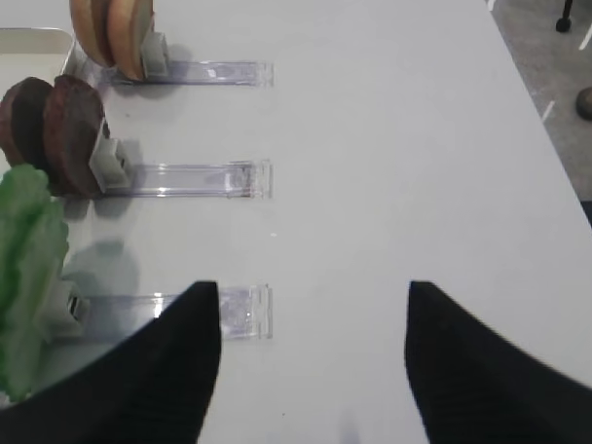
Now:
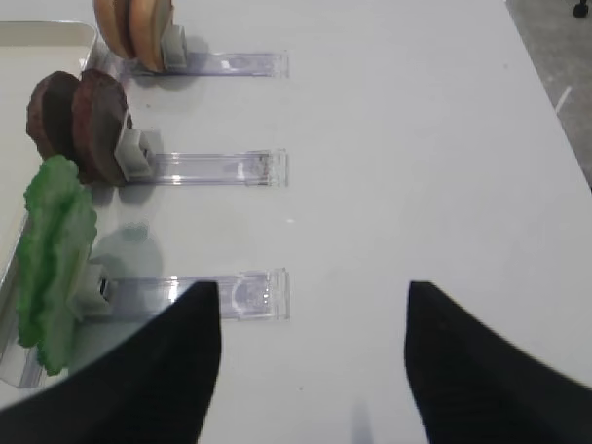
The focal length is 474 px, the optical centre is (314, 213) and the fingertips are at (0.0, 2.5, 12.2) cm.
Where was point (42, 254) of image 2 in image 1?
[4, 270]
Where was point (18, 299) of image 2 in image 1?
out of view
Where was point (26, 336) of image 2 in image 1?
out of view
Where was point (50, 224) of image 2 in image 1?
[14, 237]
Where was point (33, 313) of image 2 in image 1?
out of view
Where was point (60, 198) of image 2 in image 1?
[27, 209]
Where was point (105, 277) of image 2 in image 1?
[76, 295]
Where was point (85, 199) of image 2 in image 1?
[55, 211]
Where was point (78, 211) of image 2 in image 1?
[47, 224]
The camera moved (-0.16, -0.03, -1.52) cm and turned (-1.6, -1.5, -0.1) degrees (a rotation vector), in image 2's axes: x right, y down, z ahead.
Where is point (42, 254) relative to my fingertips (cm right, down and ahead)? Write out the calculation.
Match in image 1: (4, 270)
Lens distortion: small
With the camera's turn undone = (4, 270) rotated by (1.6, 1.5, 0.1) degrees = (22, 255)
Disparity in x = 22 - 42 = -20 px
Pixels from centre = 22 - 314 = -292 px
Depth = (focal length × move right - pixels from centre × move ahead) / disparity = (474 × (-0.16) - (-292) × (-1.52)) / (-20) = (-75.84 - 443.84) / (-20) = -519.68 / (-20) = 26.0 cm
Right of the camera = (x - centre x) × depth / focal length = (42 - 314) × 26.0 / 474 = -14.9 cm
Down from the camera = (y - centre y) × depth / focal length = (254 - 213) × 26.0 / 474 = 2.2 cm
From the fingertips = (right, down, depth) - fingertips = (-14.9, 2.2, 26.0) - (0.0, 2.5, 12.2) = (-14.9, -0.3, 13.8) cm
Is that point where the fingertips would close? no
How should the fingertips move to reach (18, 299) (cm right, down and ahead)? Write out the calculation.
Match in image 1: out of view, so can't triangulate
Depth by eye ≈ 25.8 cm
Right of the camera ≈ -15.9 cm
Down from the camera ≈ 4.6 cm
From the fingertips = (right, down, depth) - fingertips = (-15.9, 4.6, 25.8) - (0.0, 2.5, 12.2) = (-15.9, 2.1, 13.6) cm
Is that point where the fingertips would close? no
